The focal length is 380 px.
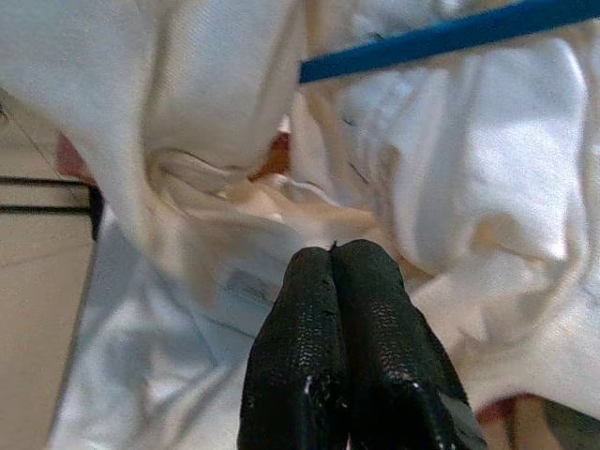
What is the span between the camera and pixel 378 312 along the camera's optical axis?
0.066 m

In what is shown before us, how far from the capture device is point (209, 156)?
15.2cm

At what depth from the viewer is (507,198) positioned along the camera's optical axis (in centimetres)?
10.0

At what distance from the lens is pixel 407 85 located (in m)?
0.118

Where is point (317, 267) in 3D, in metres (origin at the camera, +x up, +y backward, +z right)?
(-0.010, -0.079, 0.004)

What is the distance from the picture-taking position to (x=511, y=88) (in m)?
0.101

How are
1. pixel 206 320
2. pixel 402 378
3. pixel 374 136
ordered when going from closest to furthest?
pixel 402 378 → pixel 374 136 → pixel 206 320

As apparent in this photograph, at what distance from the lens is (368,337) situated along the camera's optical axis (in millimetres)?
63

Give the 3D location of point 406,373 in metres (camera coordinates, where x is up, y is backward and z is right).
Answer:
(-0.023, -0.057, 0.016)

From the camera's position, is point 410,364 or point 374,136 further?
point 374,136

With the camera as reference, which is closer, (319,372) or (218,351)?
(319,372)

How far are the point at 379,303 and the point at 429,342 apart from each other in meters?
0.011

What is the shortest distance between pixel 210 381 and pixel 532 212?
13.5 centimetres

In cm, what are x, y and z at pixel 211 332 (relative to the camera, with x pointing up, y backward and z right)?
(-5.3, -17.6, -4.1)

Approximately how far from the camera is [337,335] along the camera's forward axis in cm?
6.5

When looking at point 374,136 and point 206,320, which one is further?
point 206,320

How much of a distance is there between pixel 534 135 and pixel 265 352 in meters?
0.090

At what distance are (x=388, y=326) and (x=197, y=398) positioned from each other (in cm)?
11.6

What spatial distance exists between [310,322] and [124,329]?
0.131 metres

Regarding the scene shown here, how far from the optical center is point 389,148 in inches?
4.88

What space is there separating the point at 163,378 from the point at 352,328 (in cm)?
11.7

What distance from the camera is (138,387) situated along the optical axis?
0.148 m

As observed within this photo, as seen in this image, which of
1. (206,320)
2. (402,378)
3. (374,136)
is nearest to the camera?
(402,378)
